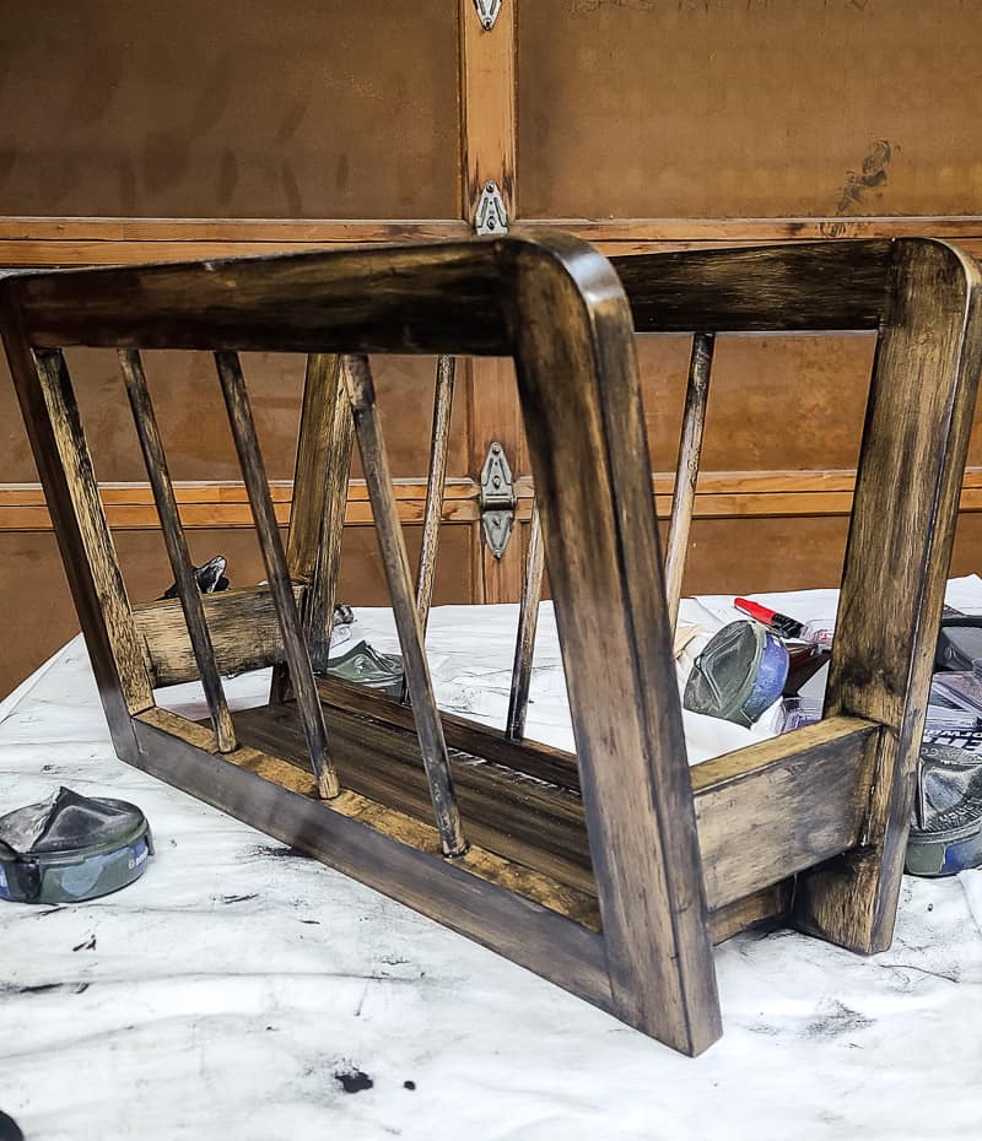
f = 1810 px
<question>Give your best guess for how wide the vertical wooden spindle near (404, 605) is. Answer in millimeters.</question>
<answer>12</answer>
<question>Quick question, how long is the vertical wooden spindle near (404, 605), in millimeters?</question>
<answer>270</answer>
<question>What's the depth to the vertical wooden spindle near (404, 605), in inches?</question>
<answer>38.0</answer>
